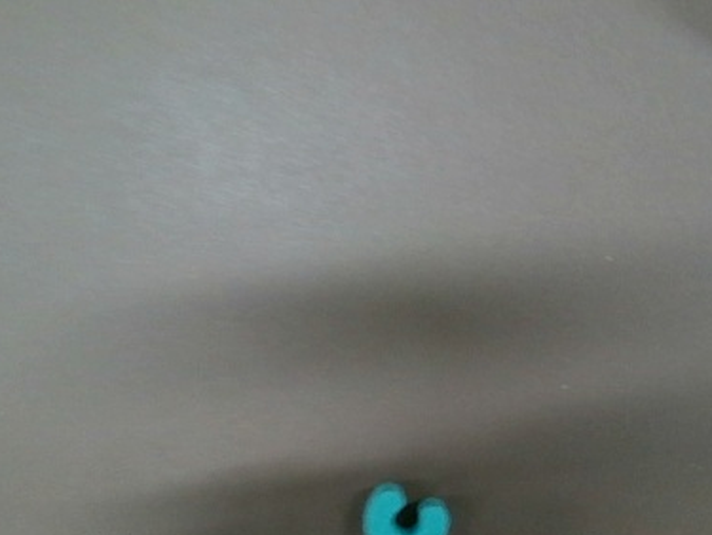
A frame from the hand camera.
<question>Distance of point 160,414 from the lens, in centimeters?</question>
<answer>Point 160,414 sits about 23 centimetres away.</answer>
<question>i need the depth for point 261,460
(in centimeters)</question>
<answer>Around 23 centimetres.</answer>
<question>Estimate depth: point 502,107. (in centimeters)</question>
<answer>22 centimetres from the camera.</answer>
<question>depth of point 695,243
(in centimeters)</question>
<answer>23 centimetres from the camera.</answer>
<question>Camera-to-point 650,289 range, in centimeters?</question>
<answer>Its depth is about 23 centimetres.</answer>
<question>Taking 11 centimetres as the threshold, is point 547,391 beyond it from the camera? (yes/no)</question>
<answer>yes</answer>
<question>Is point 646,133 more distant from the camera than 10 centimetres? (yes/no)</question>
<answer>yes</answer>
